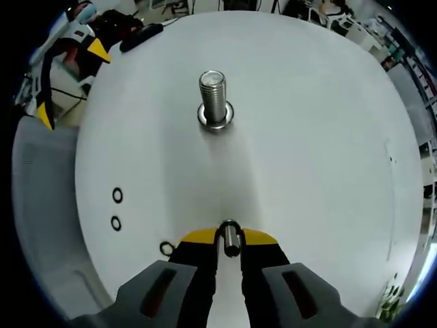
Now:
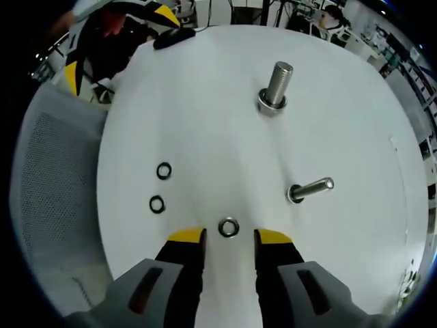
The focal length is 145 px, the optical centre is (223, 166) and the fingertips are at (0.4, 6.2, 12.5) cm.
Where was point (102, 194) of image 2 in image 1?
[82, 210]
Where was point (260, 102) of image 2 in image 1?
[202, 120]
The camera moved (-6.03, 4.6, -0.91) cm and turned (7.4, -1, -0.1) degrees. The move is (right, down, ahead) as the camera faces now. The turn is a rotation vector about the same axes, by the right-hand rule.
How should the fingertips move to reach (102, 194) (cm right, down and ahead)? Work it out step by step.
Match in image 1: (82, 210)
Lens distortion: too large to triangulate
Depth by eye ~ 13.7 cm
Right of the camera ~ -15.5 cm
Down from the camera ~ 3.6 cm
Offset = (right, down, depth) - fingertips = (-15.5, 3.6, 13.7) - (0.4, 6.2, 12.5) = (-15.9, -2.6, 1.2) cm
Would closing now pinch that exact spot? no
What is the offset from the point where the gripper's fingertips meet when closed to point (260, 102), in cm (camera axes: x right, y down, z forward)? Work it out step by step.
Match in image 1: (202, 120)
Lens distortion: small
Without the rotation = (202, 120) rotated by (-7.4, 1, 0.1) degrees = (205, 140)
Parallax in x = 205 - 260 = -55 px
Pixels from centre = 205 - 223 = -18 px
Depth = (focal length * move right - pixels from centre * move ahead) / parallax = (145 * (-6.03) - (-18) * (-0.91)) / (-55) = (-874.35 - 16.38) / (-55) = -890.73 / (-55) = 16.2 cm
Right of the camera ~ 4.6 cm
Down from the camera ~ -7.8 cm
Offset = (right, down, depth) - fingertips = (4.6, -7.8, 16.2) - (0.4, 6.2, 12.5) = (4.2, -14.0, 3.7) cm
Would closing now pinch that exact spot? no
